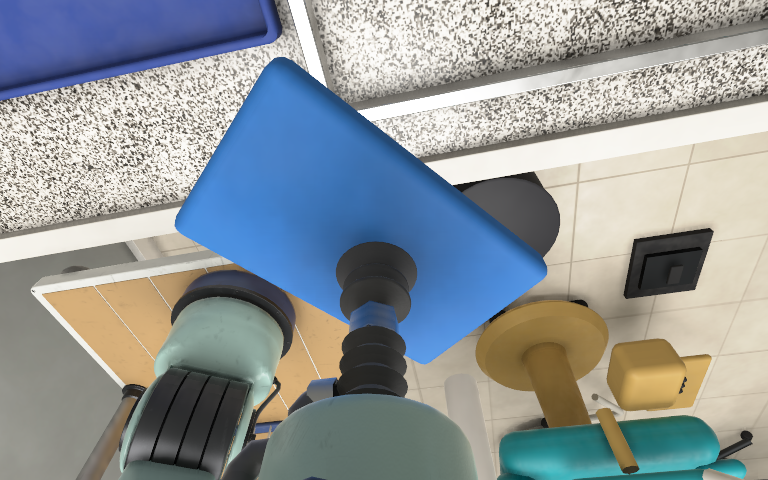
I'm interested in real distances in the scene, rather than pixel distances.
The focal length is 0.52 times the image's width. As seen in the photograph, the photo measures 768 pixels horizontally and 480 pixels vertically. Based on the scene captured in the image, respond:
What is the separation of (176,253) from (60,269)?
478 millimetres

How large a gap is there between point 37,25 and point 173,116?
15.6cm

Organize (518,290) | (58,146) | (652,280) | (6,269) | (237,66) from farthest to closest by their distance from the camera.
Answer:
(652,280), (6,269), (58,146), (237,66), (518,290)

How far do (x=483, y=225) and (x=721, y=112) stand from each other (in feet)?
1.80

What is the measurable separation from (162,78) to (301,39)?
7.41 inches

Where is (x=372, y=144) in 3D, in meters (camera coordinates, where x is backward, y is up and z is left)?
(-0.101, 0.024, 0.003)

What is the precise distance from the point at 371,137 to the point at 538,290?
1952 millimetres

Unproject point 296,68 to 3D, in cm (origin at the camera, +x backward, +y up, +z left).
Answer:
(-9.5, 4.0, 2.0)

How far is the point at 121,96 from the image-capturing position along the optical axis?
501mm

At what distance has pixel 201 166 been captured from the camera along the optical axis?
554mm

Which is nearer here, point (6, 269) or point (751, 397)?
point (6, 269)

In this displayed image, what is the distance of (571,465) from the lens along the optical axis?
1.25m

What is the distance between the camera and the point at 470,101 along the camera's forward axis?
468mm

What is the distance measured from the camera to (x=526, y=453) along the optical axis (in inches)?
50.39

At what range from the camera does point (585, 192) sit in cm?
159.3

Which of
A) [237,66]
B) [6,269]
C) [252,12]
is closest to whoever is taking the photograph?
[252,12]

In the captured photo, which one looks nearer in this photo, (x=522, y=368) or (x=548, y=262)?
(x=548, y=262)

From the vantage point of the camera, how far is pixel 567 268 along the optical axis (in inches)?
71.49

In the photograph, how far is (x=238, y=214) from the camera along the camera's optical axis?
112 millimetres

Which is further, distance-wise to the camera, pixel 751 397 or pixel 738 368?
pixel 751 397

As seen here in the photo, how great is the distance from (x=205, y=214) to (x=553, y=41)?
1.566 feet

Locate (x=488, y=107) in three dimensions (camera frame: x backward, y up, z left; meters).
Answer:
(-0.505, 0.165, -0.130)

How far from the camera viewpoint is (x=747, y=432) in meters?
2.54
